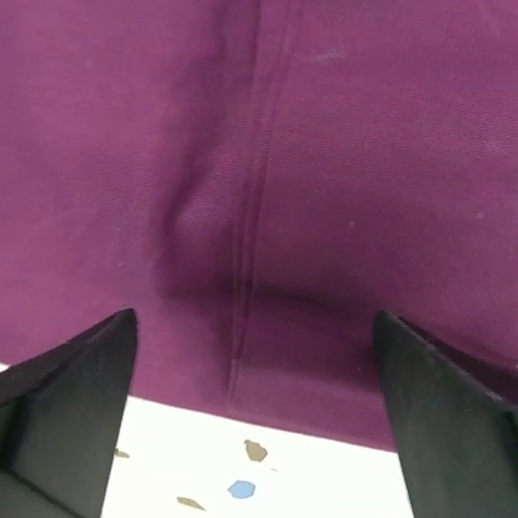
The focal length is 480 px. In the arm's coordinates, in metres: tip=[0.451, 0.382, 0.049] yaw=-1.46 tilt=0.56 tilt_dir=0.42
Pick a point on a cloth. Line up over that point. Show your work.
Cloth: at (370, 136)
Where the gripper would land: (265, 296)
Gap right in the image ≈ 0.031 m
Gap up in the image ≈ 0.055 m
Image right, in the arm's axes = (cos(yaw), sin(yaw)) = (cos(-1.46), sin(-1.46)) = (0.111, -0.994)
Image up, in the arm's axes = (-sin(yaw), cos(yaw)) = (0.994, 0.111)
Move = gap right · image right + gap up · image up = 0.031 · (0.111, -0.994) + 0.055 · (0.994, 0.111) = (0.058, -0.025) m
New position = tip + move = (0.451, 0.382) + (0.058, -0.025) = (0.509, 0.357) m
Distance to move = √(0.058² + (-0.025)²) = 0.063 m
Lined up before moving (within 0.02 m)? 0.063 ≥ 0.02, so no
